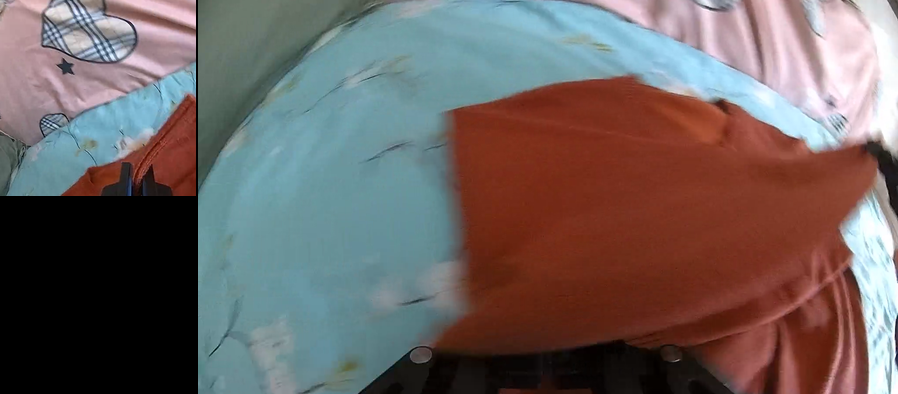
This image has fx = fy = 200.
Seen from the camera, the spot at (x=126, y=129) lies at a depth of 16.0 inches.
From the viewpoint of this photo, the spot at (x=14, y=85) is 21.5 inches away.
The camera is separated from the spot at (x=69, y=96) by 20.2 inches.
